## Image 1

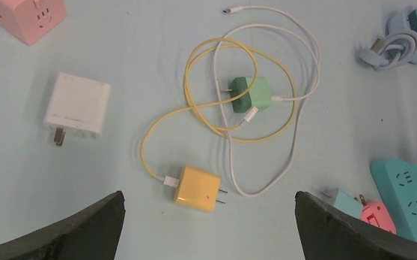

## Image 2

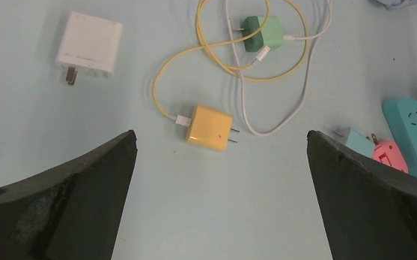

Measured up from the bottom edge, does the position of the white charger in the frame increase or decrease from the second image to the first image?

decrease

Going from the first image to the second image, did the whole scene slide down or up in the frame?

up

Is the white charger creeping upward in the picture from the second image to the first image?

no

